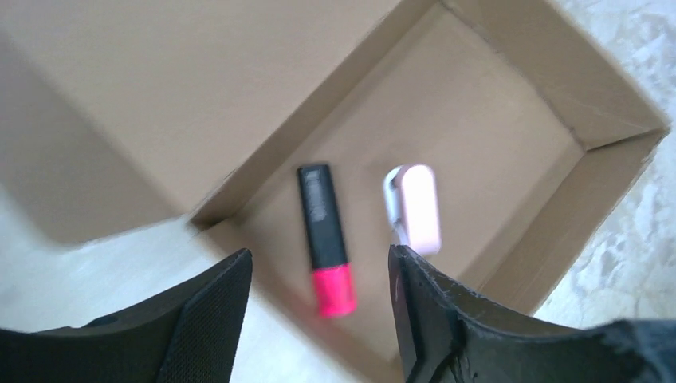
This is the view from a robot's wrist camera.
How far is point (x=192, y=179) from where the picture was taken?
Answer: about 191 mm
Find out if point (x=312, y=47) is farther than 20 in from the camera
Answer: no
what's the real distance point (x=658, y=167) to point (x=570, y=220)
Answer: about 136 mm
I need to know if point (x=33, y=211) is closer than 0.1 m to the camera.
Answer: no
